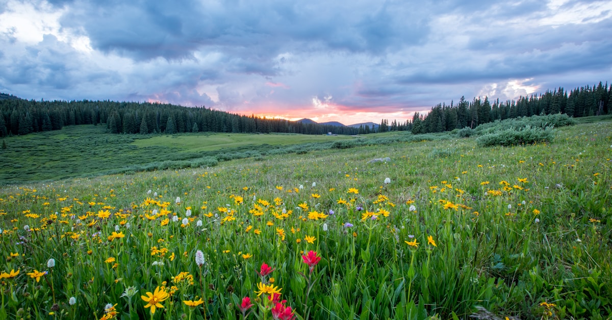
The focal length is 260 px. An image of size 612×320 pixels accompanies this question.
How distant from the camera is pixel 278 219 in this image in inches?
130

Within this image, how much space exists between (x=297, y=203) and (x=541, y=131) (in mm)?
14283

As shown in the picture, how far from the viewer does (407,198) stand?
4.53m

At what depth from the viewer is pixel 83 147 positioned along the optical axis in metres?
72.8

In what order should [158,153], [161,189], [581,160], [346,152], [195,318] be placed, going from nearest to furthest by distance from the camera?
1. [195,318]
2. [581,160]
3. [161,189]
4. [346,152]
5. [158,153]

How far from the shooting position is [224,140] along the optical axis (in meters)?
75.3

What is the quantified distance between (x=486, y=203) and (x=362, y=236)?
2.11 meters

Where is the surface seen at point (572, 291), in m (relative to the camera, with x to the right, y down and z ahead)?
(1.86, 0.92, 1.77)

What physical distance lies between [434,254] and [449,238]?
0.68ft

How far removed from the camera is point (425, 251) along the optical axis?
2.38 meters

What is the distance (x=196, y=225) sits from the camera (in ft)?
11.7

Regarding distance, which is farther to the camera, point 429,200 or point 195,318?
point 429,200

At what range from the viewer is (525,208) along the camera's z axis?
3307 mm

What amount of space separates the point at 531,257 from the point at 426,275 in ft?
3.88

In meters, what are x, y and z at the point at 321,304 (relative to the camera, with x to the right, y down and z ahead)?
(0.10, 0.89, 1.57)

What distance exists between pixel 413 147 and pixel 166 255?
66.1 ft

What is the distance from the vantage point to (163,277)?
206 cm

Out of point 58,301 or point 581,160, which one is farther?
point 581,160

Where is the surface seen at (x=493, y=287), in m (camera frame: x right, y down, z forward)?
(1.33, 0.91, 1.81)

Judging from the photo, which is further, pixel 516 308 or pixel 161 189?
pixel 161 189

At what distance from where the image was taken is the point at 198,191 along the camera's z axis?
8.05 m

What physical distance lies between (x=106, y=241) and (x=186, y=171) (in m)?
17.6

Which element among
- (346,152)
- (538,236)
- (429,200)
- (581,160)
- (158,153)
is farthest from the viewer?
(158,153)
